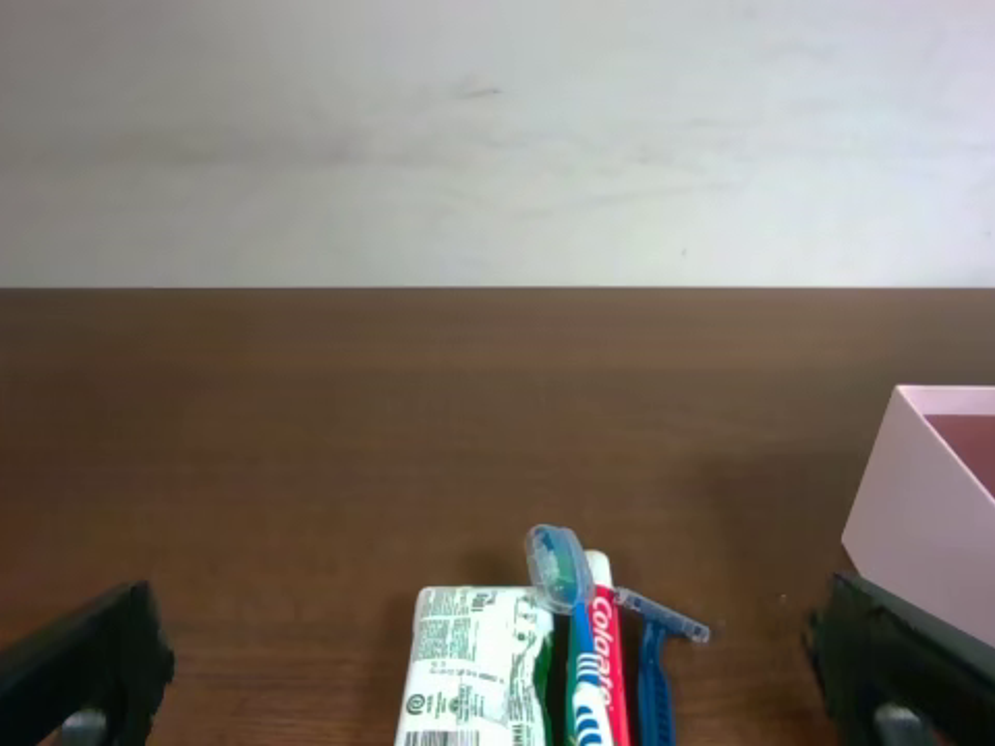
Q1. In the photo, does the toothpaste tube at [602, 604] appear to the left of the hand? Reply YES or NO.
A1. NO

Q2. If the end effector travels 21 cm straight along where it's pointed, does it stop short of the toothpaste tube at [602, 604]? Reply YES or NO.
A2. NO

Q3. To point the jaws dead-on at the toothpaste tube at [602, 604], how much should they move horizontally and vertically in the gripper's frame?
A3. right by 4.5 cm and down by 13.5 cm

